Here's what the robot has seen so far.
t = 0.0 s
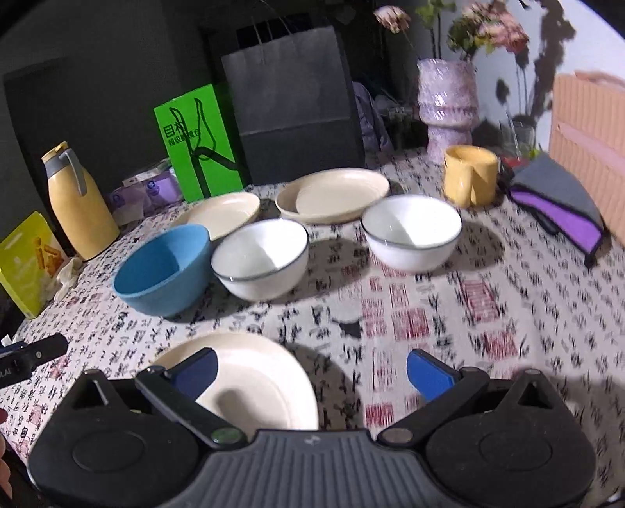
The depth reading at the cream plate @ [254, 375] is twenty-seven centimetres.
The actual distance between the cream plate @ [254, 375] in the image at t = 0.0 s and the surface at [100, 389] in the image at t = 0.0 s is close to twenty-one centimetres.
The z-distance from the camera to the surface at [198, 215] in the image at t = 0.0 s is fifty-nine centimetres.
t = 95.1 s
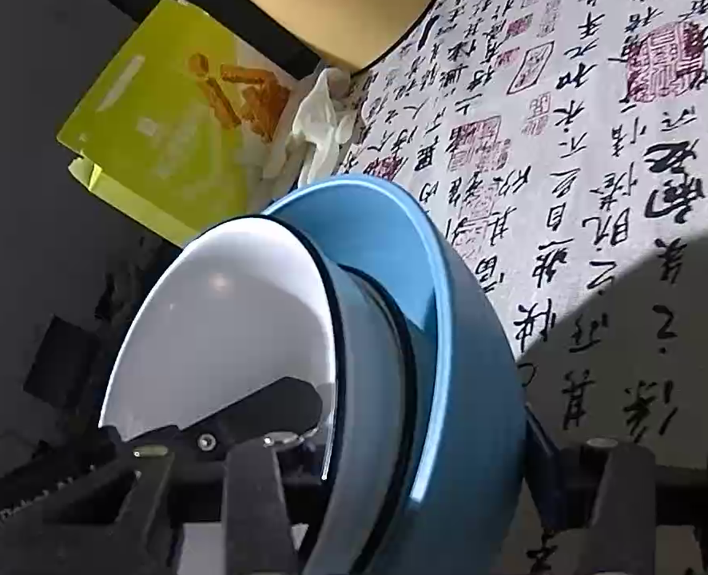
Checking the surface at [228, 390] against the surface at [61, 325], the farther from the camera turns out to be the surface at [61, 325].
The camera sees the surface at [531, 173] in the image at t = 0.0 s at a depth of thirty-six centimetres.
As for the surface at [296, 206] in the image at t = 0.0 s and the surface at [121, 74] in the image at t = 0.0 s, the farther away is the surface at [121, 74] in the image at t = 0.0 s.
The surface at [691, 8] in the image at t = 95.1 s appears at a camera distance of twenty-five centimetres.
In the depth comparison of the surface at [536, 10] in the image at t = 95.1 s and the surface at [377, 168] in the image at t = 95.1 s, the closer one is the surface at [536, 10] in the image at t = 95.1 s.
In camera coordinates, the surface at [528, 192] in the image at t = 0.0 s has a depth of thirty-five centimetres.
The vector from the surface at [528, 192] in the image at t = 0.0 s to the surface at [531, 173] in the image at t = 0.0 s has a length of five centimetres.
